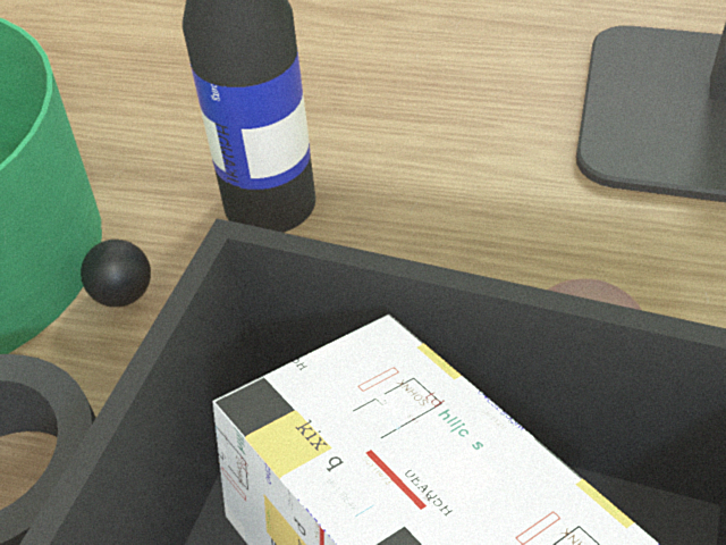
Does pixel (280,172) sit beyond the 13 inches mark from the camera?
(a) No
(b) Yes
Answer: b
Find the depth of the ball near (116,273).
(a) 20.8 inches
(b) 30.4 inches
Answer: a
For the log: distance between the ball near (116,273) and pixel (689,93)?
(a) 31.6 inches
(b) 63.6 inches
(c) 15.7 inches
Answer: c
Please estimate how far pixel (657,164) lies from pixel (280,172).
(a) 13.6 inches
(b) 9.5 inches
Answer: b
